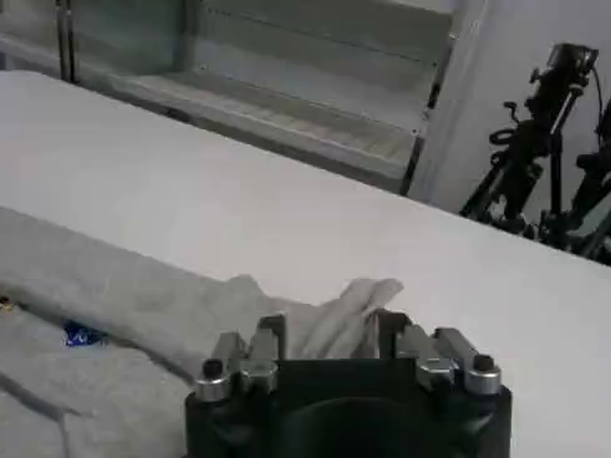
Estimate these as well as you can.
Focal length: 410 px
How far does the camera sit from the shirt at (x=331, y=305)?

325 mm

How far does the camera sit from pixel (x=575, y=187)?

1184 mm

How far does the camera sit from pixel (x=485, y=74)?

1254 mm

